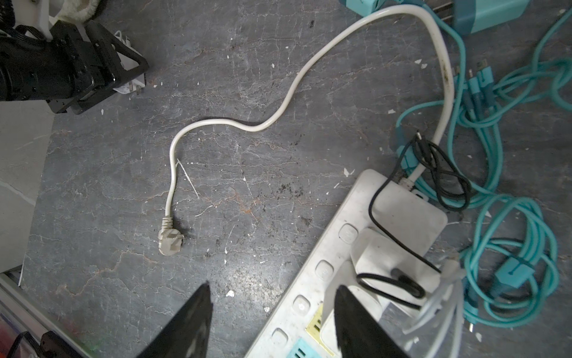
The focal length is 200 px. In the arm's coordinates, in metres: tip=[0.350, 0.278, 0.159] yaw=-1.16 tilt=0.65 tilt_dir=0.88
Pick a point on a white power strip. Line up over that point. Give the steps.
White power strip: pixel (312, 297)
Spot straight below the gripper: (313, 237)
Offset right in the image ≈ 0.001 m
Offset up in the image ≈ -0.051 m
Image right, in the arm's axes = (cos(yaw), sin(yaw)) = (cos(-1.16), sin(-1.16)) = (0.399, -0.917)
Image up, in the arm's axes = (-sin(yaw), cos(yaw)) = (0.917, 0.399)
Move = offset right × image right + offset up × image up = 0.001 × (0.399, -0.917) + (-0.051) × (0.917, 0.399) = (-0.046, -0.021) m
Target = tip + move = (0.350, 0.278) + (-0.046, -0.021) = (0.304, 0.257) m
Length of the move = √((-0.046)² + (-0.021)²) = 0.051 m
Lined up already (within 0.02 m)? 0.051 ≥ 0.02, so no
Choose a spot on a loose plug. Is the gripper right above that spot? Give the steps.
Loose plug: pixel (170, 242)
Spot straight below the gripper: (313, 237)
Offset right in the image ≈ -0.191 m
Offset up in the image ≈ -0.011 m
Image right, in the arm's axes = (cos(yaw), sin(yaw)) = (cos(-1.16), sin(-1.16)) = (0.399, -0.917)
Image up, in the arm's axes = (-sin(yaw), cos(yaw)) = (0.917, 0.399)
Move = offset right × image right + offset up × image up = -0.191 × (0.399, -0.917) + (-0.011) × (0.917, 0.399) = (-0.086, 0.171) m
Target = tip + move = (0.350, 0.278) + (-0.086, 0.171) = (0.264, 0.449) m
Length of the move = √((-0.086)² + 0.171²) = 0.191 m
Lined up (within 0.02 m)? 0.191 ≥ 0.02, so no
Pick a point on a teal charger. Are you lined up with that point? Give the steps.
Teal charger: pixel (483, 12)
Spot straight below the gripper: (313, 237)
Offset right in the image ≈ 0.155 m
Offset up in the image ≈ 0.190 m
Image right, in the arm's axes = (cos(yaw), sin(yaw)) = (cos(-1.16), sin(-1.16)) = (0.399, -0.917)
Image up, in the arm's axes = (-sin(yaw), cos(yaw)) = (0.917, 0.399)
Move = offset right × image right + offset up × image up = 0.155 × (0.399, -0.917) + 0.190 × (0.917, 0.399) = (0.236, -0.066) m
Target = tip + move = (0.350, 0.278) + (0.236, -0.066) = (0.586, 0.212) m
Length of the move = √(0.236² + (-0.066)²) = 0.245 m
Lined up (within 0.02 m)? 0.245 ≥ 0.02, so no
